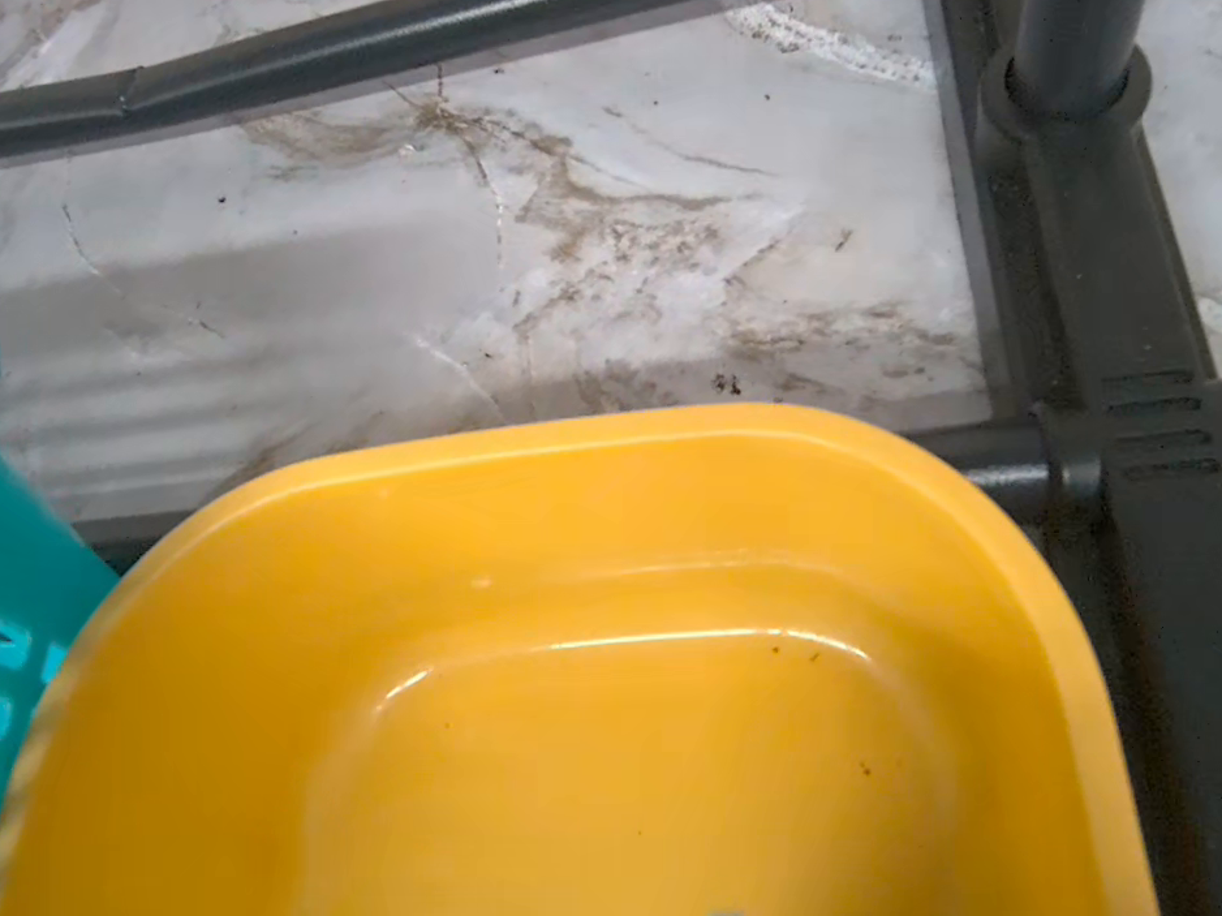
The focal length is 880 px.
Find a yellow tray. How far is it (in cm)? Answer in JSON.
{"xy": [605, 678], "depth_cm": 18.7}
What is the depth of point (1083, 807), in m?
0.104
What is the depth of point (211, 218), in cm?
28.1
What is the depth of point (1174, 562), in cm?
14.1
